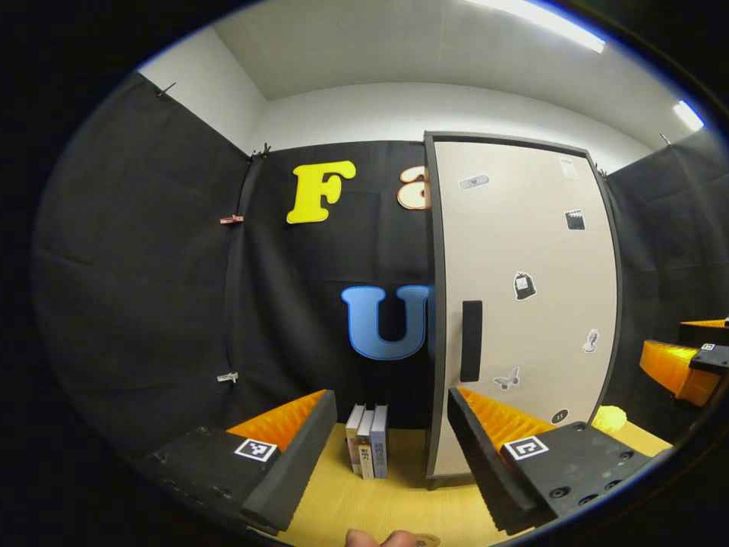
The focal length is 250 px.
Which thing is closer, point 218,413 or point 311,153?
point 218,413

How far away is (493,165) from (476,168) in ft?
0.137

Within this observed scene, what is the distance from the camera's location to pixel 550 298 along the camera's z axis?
344 millimetres

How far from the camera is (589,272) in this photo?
33.1 centimetres

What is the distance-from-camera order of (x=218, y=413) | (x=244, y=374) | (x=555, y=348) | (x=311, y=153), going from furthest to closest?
(x=311, y=153)
(x=244, y=374)
(x=218, y=413)
(x=555, y=348)

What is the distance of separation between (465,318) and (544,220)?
0.266 m

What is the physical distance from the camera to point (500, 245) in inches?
14.52

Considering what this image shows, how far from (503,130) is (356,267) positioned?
119.3 cm

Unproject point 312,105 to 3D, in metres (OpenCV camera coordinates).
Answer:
(-0.347, -1.141, 1.114)

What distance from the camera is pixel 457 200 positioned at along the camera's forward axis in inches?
15.44

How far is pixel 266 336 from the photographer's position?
3.053 ft

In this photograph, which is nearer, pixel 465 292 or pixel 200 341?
pixel 465 292

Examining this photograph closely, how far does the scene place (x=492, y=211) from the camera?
37.7cm

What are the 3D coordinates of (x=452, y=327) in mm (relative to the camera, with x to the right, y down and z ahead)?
(143, 100, 371)

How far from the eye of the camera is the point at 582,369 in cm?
31.4

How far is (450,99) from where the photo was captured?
1.037 metres

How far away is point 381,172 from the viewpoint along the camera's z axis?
38.72 inches

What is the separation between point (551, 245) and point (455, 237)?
19.6 cm

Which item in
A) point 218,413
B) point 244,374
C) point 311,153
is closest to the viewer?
point 218,413

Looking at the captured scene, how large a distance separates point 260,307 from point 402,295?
1.916 ft

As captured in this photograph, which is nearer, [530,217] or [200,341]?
[530,217]

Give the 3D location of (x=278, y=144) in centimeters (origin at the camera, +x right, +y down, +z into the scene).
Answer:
(-47.8, -77.4, 107.4)

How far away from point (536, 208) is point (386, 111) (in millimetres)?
1136
